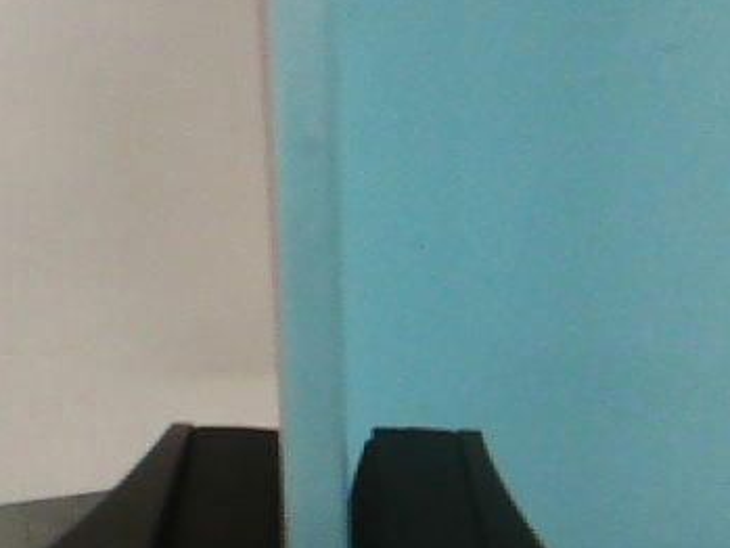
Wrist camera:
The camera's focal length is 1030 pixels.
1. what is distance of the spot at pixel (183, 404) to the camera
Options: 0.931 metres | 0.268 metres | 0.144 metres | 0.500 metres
0.268 metres
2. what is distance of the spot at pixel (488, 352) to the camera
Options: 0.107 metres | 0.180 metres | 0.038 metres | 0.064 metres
0.180 metres
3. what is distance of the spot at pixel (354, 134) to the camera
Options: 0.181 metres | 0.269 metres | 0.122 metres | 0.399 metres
0.181 metres
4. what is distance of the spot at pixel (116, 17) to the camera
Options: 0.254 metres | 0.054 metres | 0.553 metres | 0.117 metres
0.254 metres
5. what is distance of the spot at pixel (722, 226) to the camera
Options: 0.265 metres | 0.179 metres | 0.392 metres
0.179 metres
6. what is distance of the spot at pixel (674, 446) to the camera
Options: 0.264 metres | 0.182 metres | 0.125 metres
0.182 metres
